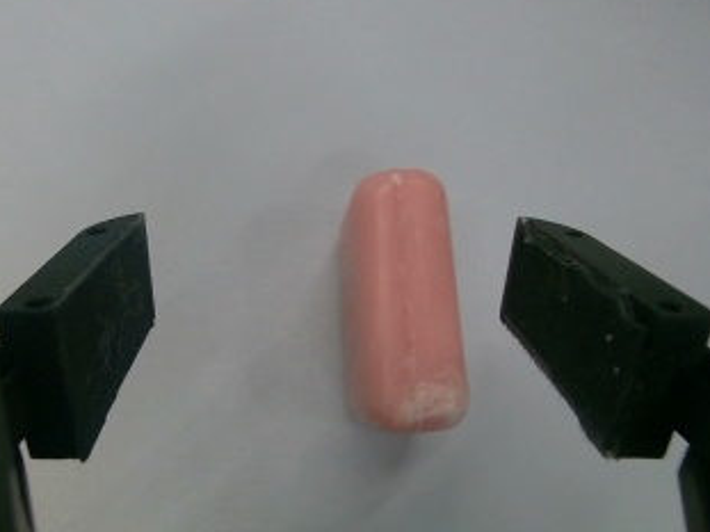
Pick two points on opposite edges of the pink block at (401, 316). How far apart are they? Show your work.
Actual size ≈ 7.4 cm
Opposite edges: (390, 172), (411, 429)
Size in pixels = √((411 − 390)² + (429 − 172)²) = 258 px
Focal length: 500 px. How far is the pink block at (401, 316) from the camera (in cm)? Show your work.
Distance = focal length × actual size / size in pixels = 500 × 7.4 / 258 = 14.3 cm
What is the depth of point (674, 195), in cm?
20.7
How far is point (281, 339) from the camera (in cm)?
18.9
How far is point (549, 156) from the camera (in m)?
0.212
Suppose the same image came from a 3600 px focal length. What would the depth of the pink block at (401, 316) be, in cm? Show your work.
Distance = focal length × actual size / size in pixels = 3600 × 7.4 / 258 = 103.3 cm
